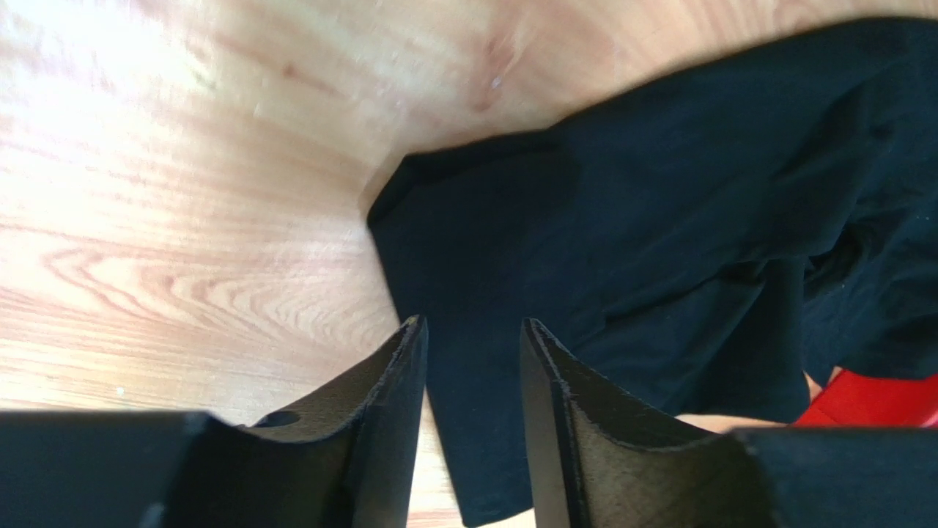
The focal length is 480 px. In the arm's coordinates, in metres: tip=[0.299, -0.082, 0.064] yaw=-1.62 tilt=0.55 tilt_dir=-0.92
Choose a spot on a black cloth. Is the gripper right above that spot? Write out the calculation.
Black cloth: pixel (660, 219)
Spot straight below the gripper: (417, 252)
Error right in the image ≈ 0.131 m
Error up in the image ≈ -0.010 m (as if seen from straight overhead; perspective puts the point's pixel above the landing spot)
Image right, in the arm's axes = (cos(yaw), sin(yaw)) = (cos(-1.62), sin(-1.62)) = (-0.049, -0.999)
Image up, in the arm's axes = (-sin(yaw), cos(yaw)) = (0.999, -0.049)
Move = error right · image right + error up · image up = 0.131 · (-0.049, -0.999) + (-0.010) · (0.999, -0.049) = (-0.016, -0.130) m
Target = tip + move = (0.299, -0.082) + (-0.016, -0.130) = (0.283, -0.212) m
Length of the move = √((-0.016)² + (-0.130)²) = 0.131 m
Lined up (within 0.02 m)? 0.131 ≥ 0.02, so no
